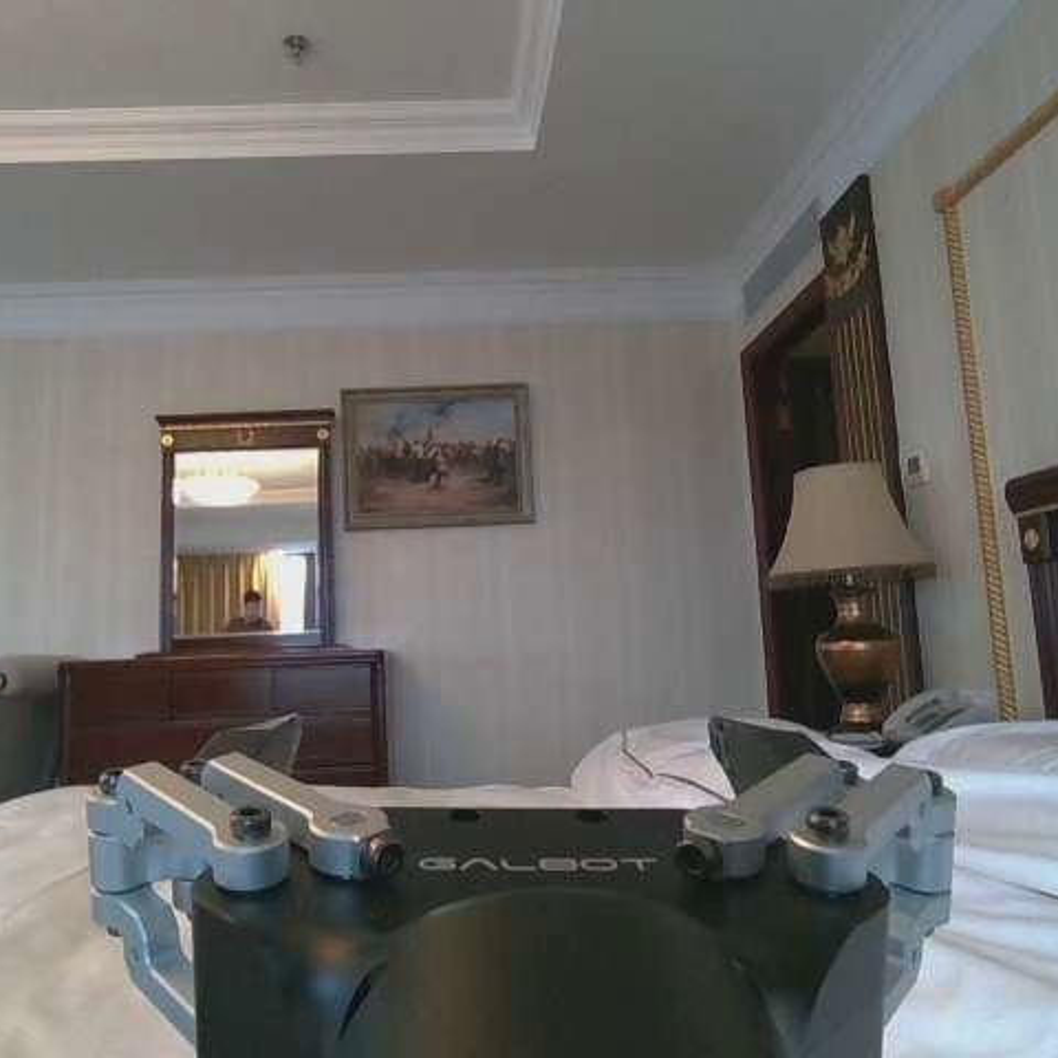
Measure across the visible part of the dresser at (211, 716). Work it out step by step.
Physical size ≈ 108.3 cm
Edge pixels: (65, 716), (384, 716)
Size in the image = 384 − 65 = 319 px
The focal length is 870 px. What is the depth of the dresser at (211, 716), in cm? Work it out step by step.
Depth = focal length × physical size / size in the image = 870 × 108.3 / 319 = 295.4 cm
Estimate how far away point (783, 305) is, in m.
3.117
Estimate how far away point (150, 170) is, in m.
2.721
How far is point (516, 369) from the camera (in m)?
3.549
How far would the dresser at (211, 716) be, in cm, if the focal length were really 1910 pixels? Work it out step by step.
Depth = focal length × physical size / size in the image = 1910 × 108.3 / 319 = 648.4 cm
